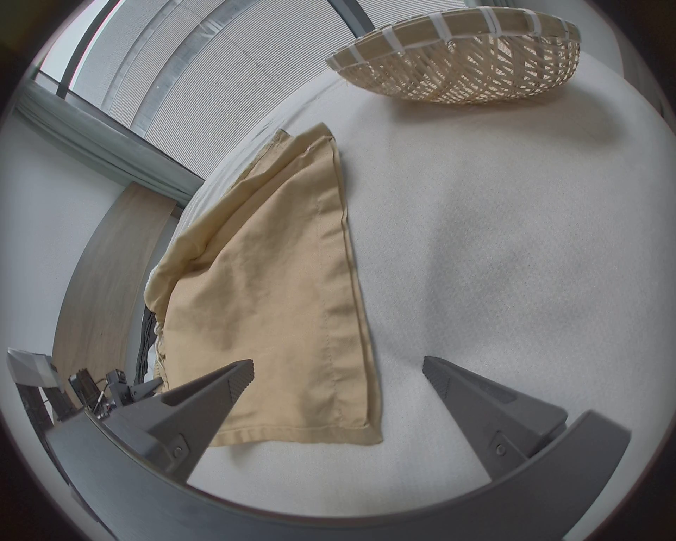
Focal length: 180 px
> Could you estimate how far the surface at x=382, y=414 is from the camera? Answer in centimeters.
7.2 cm
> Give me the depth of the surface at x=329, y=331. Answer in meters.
0.103 m
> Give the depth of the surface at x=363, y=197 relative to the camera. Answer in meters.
0.122 m
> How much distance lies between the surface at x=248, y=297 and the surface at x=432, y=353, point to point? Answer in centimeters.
13.2 cm
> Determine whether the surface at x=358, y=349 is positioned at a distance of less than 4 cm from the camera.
no
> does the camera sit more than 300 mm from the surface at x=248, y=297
no
